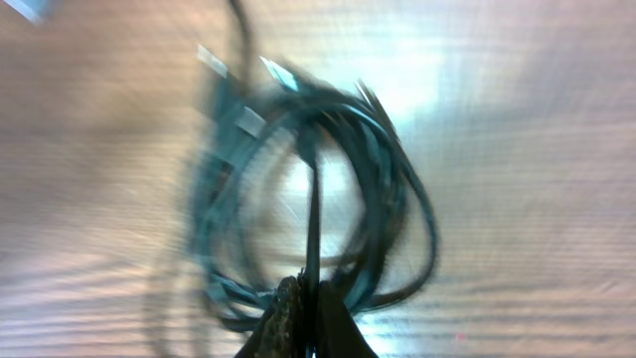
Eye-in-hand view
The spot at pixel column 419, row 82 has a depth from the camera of eighteen centimetres.
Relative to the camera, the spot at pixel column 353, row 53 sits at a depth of nineteen centimetres.
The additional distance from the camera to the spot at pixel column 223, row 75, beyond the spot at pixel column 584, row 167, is four centimetres.
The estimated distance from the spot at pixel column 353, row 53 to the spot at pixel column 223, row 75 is eight centimetres.
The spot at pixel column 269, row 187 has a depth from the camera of twenty centimetres.
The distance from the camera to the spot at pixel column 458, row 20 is eighteen centimetres.
